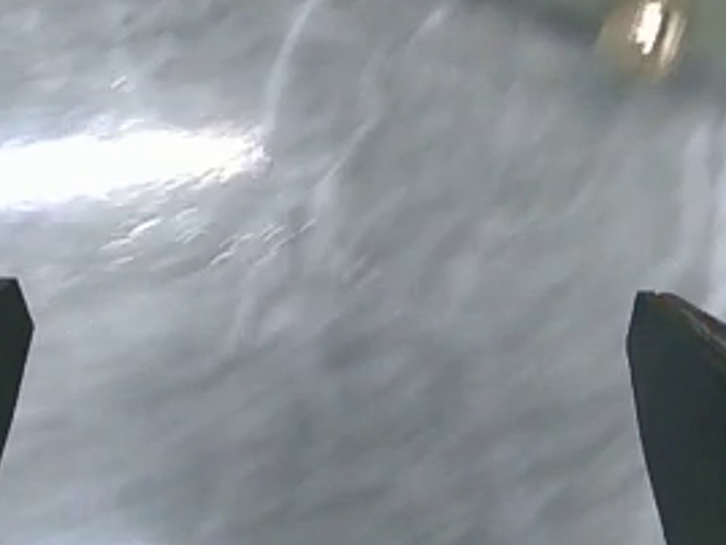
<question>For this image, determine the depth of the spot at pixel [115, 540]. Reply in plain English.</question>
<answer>29.8 cm or so.</answer>
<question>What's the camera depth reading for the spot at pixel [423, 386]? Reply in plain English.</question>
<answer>That's 30.9 cm.</answer>
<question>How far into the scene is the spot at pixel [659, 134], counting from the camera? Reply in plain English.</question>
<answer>Roughly 31.8 cm from the viewpoint.</answer>
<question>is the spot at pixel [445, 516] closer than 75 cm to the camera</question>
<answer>yes</answer>
